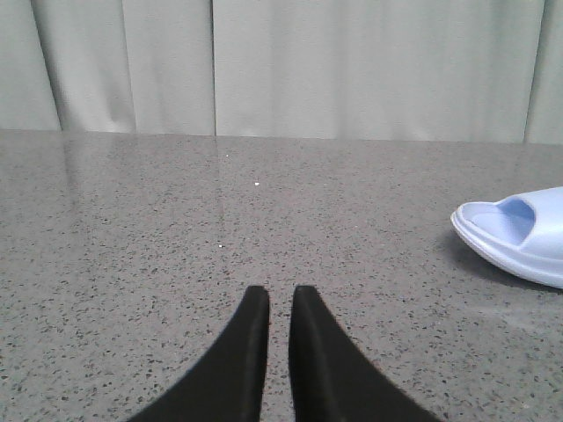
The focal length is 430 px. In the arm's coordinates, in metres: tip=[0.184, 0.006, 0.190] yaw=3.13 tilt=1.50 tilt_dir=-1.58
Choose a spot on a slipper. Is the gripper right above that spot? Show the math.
Slipper: at (519, 237)
Going straight down, the gripper lands: below the picture
Gap right in the picture ~ 0.161 m
Gap up in the picture ~ 0.159 m
Picture right, in the arm's axes = (cos(yaw), sin(yaw)) = (cos(3.13), sin(3.13)) = (-1.000, 0.012)
Picture up, in the arm's axes = (-sin(yaw), cos(yaw)) = (-0.012, -1.000)
Move = gap right * picture right + gap up * picture up = 0.161 * (-1.000, 0.012) + 0.159 * (-0.012, -1.000) = (-0.163, -0.157) m
Goal = tip + move = (0.184, 0.006) + (-0.163, -0.157) = (0.021, -0.151) m
Length of the move = sqrt((-0.163)**2 + (-0.157)**2) = 0.226 m
Lined up (within 0.02 m)? 0.226 >= 0.02, so no
